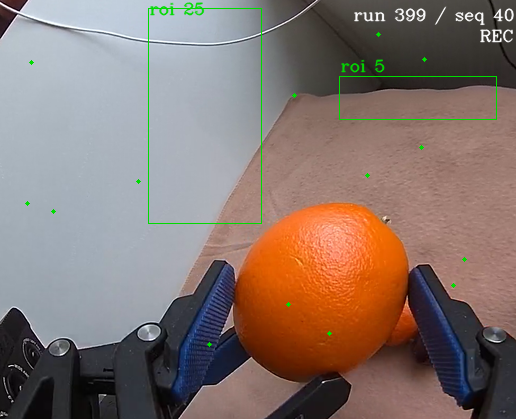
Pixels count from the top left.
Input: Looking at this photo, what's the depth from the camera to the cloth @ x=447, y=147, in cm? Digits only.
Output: 21.0
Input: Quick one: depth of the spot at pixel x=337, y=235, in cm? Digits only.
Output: 10.8
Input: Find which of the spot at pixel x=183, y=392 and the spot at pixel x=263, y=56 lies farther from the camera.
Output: spot at pixel x=263, y=56
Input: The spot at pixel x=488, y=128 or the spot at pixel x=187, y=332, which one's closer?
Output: spot at pixel x=187, y=332
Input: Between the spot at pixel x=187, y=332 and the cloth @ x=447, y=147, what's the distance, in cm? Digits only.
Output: 21.9
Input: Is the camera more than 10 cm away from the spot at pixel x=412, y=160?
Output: yes
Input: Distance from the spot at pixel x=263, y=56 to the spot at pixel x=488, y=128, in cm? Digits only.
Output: 31.8
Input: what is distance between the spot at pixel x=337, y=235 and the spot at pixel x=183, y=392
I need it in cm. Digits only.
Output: 7.0
